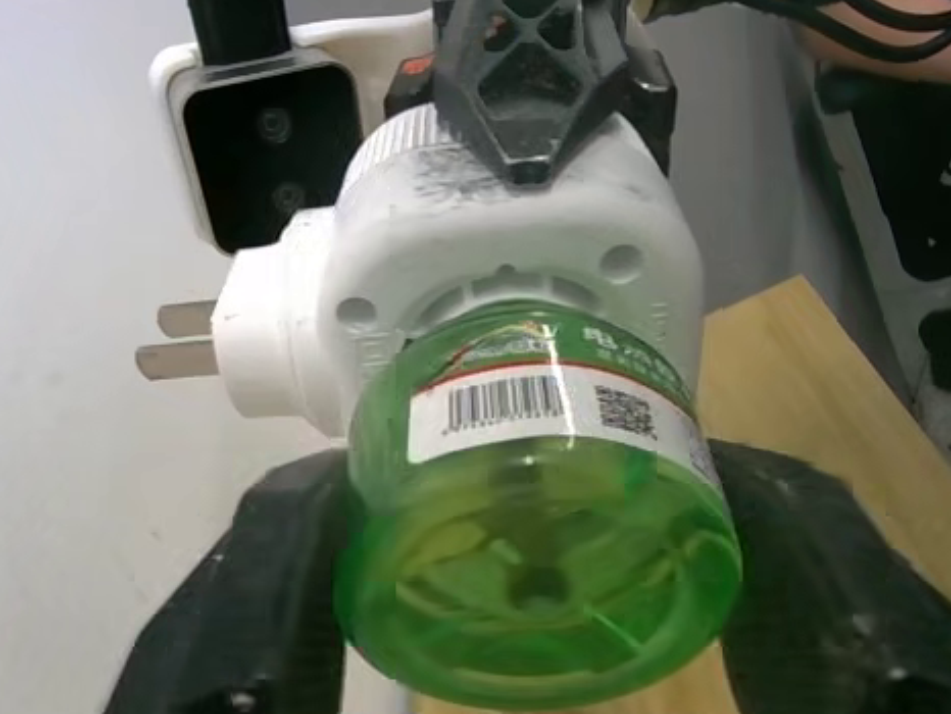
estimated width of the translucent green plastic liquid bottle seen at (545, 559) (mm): 34
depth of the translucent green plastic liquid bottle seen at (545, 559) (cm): 7.7
